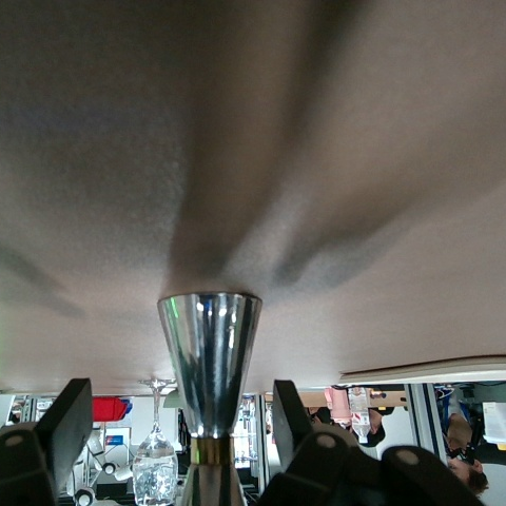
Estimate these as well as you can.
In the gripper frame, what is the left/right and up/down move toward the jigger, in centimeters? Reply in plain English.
Shift it 1.1 cm right and 4.0 cm up.

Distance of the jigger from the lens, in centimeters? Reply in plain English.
It's about 14.2 cm away.

